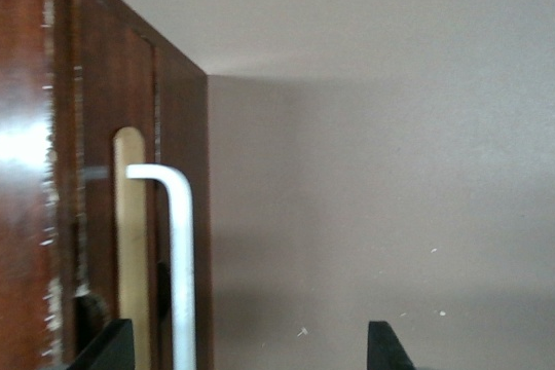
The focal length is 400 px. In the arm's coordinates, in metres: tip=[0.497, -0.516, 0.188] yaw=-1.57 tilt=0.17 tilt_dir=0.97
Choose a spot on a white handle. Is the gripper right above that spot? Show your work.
White handle: pixel (177, 186)
Spot straight below the gripper: (295, 262)
Gap right in the image ≈ -0.047 m
Gap up in the image ≈ 0.066 m
Image right, in the arm's axes = (cos(yaw), sin(yaw)) = (cos(-1.57), sin(-1.57)) = (0.001, -1.000)
Image up, in the arm's axes = (-sin(yaw), cos(yaw)) = (1.000, 0.001)
Move = gap right × image right + gap up × image up = -0.047 × (0.001, -1.000) + 0.066 × (1.000, 0.001) = (0.066, 0.047) m
Goal = tip + move = (0.497, -0.516) + (0.066, 0.047) = (0.563, -0.469) m
Length of the move = √(0.066² + 0.047²) = 0.081 m
Lined up (within 0.02 m)? 0.081 ≥ 0.02, so no
